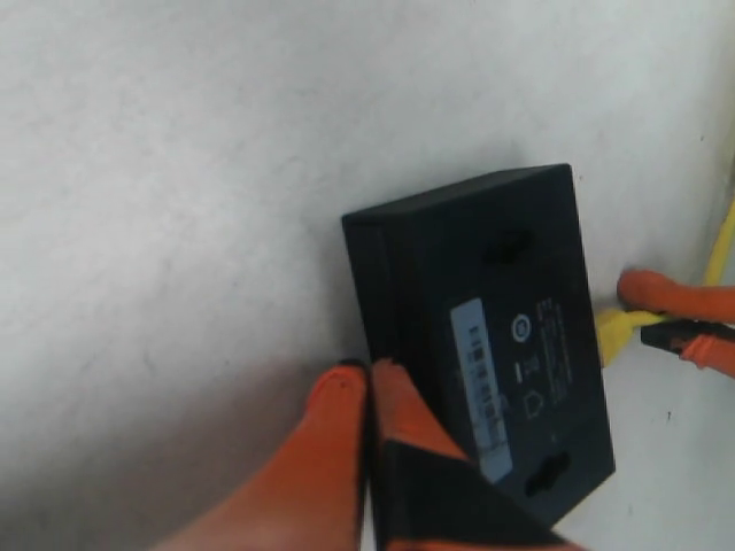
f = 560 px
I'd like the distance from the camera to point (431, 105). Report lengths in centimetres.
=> About 13.5 cm
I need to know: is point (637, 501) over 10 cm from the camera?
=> Yes
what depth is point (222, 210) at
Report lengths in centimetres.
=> About 10.5 cm
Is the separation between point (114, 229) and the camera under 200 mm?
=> Yes
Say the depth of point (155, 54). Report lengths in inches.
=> About 3.9 in
